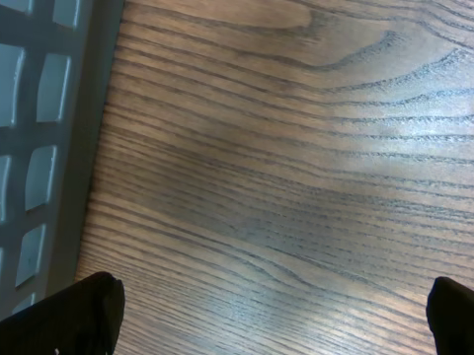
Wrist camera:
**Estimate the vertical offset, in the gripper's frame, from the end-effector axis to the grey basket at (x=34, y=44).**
up by 0.066m

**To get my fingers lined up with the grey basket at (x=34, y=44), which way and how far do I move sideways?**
left by 0.077m

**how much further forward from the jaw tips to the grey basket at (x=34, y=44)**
0.042m

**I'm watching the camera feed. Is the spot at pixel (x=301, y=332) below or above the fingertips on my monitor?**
below

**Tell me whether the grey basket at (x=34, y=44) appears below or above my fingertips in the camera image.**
above

